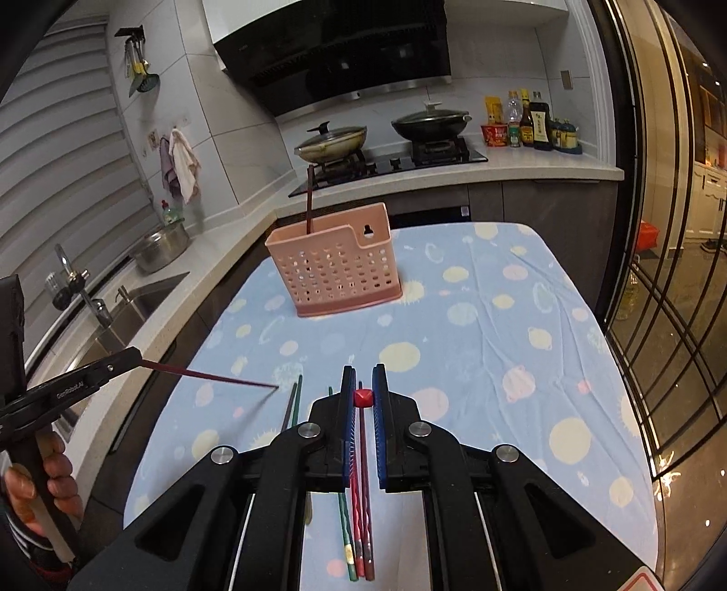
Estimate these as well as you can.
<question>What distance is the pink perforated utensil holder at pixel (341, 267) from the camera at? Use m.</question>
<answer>about 0.418 m</answer>
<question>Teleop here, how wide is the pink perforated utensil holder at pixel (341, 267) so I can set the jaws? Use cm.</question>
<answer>about 17.8 cm</answer>
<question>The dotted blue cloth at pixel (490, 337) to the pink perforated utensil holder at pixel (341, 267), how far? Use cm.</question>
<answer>about 23.5 cm</answer>
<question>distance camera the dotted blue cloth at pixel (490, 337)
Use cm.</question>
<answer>about 34.6 cm</answer>
